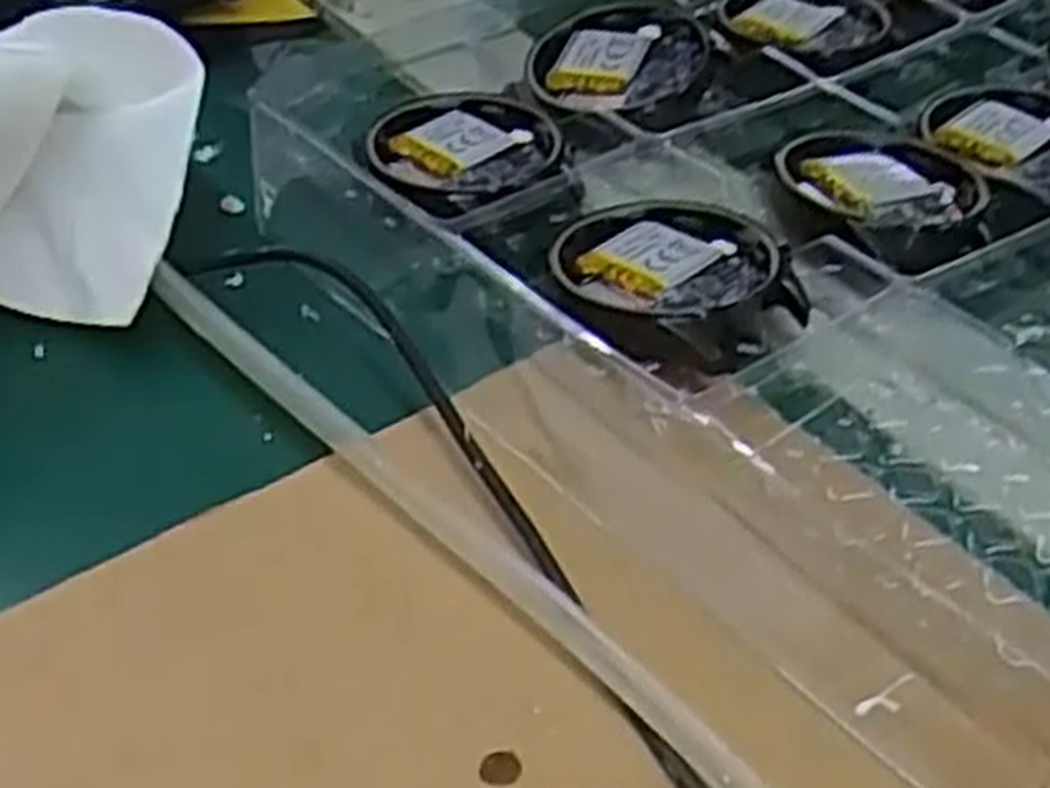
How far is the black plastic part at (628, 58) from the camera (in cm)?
31.7
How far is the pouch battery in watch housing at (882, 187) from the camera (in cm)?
28.3
